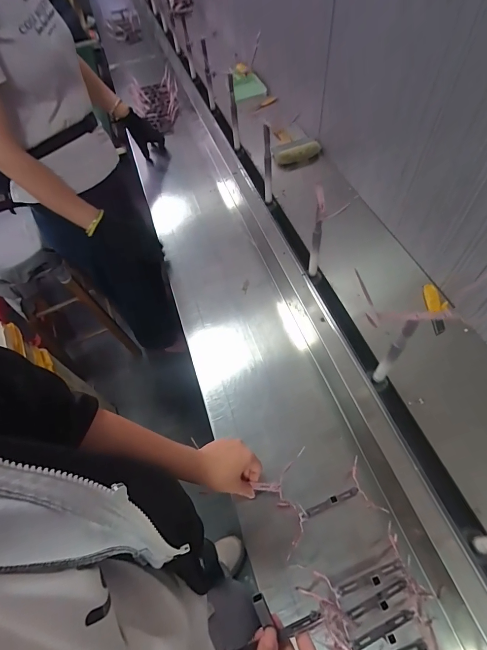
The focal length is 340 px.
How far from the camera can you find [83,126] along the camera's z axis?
0.81 m

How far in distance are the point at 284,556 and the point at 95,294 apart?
130.9 centimetres

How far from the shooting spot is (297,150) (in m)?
0.96

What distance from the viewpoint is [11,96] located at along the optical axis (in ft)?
2.32

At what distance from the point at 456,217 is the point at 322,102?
1.759 ft

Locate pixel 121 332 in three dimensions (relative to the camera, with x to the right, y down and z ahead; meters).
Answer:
(-0.567, 0.033, 1.572)

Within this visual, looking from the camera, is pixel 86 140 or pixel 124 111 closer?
pixel 86 140

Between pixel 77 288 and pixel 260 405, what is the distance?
0.92 m

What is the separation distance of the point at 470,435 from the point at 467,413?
44mm

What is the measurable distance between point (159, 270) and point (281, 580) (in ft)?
4.00

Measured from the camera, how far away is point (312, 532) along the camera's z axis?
0.55m

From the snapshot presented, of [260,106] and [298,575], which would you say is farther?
[260,106]

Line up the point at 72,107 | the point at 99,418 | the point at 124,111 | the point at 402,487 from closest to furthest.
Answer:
the point at 99,418 → the point at 402,487 → the point at 72,107 → the point at 124,111

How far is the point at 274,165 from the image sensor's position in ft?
3.10

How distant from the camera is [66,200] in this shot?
810 mm

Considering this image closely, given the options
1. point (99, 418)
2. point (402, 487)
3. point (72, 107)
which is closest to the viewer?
point (99, 418)

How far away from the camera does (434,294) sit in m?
0.68

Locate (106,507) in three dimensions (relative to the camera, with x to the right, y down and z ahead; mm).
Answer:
(-85, 113, 210)

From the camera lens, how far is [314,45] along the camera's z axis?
111.4cm

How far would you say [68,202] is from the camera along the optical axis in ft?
2.67

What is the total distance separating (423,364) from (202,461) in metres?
0.53

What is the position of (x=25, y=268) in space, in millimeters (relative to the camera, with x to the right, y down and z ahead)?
(-677, -175, 1054)

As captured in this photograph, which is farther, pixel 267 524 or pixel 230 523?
pixel 230 523
